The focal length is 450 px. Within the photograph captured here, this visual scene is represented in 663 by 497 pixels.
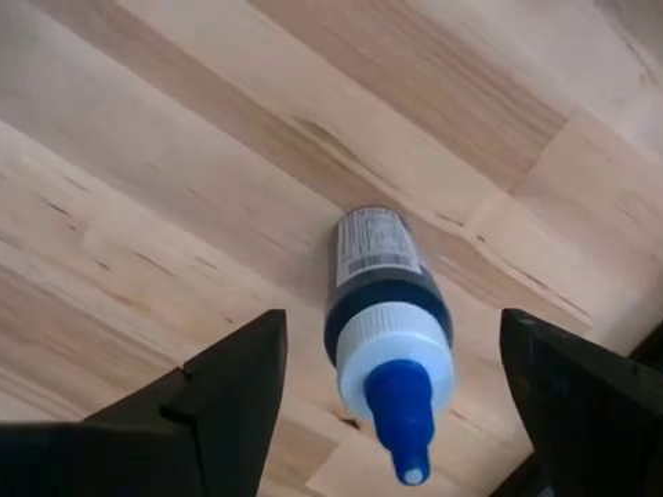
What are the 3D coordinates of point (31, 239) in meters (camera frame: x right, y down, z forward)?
(-0.123, -0.004, 0.189)

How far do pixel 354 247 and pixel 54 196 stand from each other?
0.411ft

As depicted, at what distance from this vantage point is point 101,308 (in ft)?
0.655

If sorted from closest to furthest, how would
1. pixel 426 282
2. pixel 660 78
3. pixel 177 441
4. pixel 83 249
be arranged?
pixel 177 441 → pixel 426 282 → pixel 660 78 → pixel 83 249

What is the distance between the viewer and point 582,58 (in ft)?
0.522

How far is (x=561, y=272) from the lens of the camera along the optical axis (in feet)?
0.618

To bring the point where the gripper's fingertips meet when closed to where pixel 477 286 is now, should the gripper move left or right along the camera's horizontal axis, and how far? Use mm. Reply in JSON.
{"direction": "right", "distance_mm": 47}

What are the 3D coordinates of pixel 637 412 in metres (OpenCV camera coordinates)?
(0.042, 0.023, 0.059)

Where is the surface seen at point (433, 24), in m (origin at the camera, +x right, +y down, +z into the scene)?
(0.037, -0.080, 0.158)

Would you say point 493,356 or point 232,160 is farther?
point 493,356

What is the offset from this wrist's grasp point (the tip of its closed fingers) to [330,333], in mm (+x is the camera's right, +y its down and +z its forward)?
(-16, 3, 6)

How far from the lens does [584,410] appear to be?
7.1cm

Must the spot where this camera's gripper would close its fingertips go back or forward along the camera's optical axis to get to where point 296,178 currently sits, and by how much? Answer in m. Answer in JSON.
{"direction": "forward", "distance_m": 0.070}

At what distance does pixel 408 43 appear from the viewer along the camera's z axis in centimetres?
16.0

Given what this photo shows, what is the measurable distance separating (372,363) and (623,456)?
0.049m

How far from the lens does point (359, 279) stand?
11.9 centimetres

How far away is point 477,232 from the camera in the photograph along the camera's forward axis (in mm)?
184

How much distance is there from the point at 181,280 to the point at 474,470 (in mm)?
174

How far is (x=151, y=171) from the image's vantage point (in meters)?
0.178

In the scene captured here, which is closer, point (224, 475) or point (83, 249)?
point (224, 475)

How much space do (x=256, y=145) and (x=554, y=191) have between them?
0.396 ft

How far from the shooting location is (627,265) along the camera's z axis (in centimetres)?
18.6

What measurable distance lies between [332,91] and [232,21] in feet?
0.138

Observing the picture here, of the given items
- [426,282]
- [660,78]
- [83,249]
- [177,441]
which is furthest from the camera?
[83,249]

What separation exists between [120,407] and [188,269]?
0.438ft

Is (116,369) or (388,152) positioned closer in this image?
(388,152)

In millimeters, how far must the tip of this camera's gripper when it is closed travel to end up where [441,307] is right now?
13
